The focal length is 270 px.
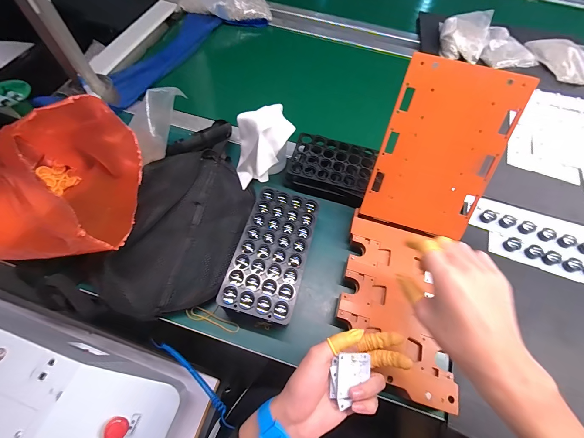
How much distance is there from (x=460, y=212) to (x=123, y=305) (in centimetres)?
50.0

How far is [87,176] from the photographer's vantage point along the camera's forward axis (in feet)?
1.437

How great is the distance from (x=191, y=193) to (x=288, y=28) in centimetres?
61.9

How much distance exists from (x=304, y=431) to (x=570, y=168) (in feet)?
2.301

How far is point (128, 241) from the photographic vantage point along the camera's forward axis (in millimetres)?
394

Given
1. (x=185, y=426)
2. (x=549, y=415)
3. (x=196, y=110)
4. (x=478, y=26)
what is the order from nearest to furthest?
(x=549, y=415)
(x=185, y=426)
(x=478, y=26)
(x=196, y=110)

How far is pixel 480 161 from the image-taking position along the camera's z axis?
37.6 cm

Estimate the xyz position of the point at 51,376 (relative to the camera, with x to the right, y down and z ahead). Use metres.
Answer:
(-0.328, 0.215, 0.362)

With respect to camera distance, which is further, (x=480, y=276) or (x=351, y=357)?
(x=351, y=357)

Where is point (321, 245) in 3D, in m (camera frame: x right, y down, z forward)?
(0.051, 0.045, 0.456)

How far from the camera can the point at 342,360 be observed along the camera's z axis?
298 millimetres

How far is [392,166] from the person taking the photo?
0.402m

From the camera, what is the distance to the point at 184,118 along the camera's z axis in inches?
21.69

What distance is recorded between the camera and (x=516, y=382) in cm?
21.8

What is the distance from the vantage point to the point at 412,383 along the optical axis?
334mm

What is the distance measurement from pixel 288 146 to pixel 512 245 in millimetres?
422

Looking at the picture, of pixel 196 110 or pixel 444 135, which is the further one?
pixel 196 110

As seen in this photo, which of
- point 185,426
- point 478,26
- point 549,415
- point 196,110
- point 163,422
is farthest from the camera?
point 196,110

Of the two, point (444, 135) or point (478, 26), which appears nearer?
point (444, 135)

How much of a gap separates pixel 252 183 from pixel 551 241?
532 millimetres

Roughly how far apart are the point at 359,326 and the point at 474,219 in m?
0.299

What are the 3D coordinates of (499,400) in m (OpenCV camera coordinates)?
(0.174, 0.152, 0.224)

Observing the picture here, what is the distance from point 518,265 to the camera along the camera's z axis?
44.3cm
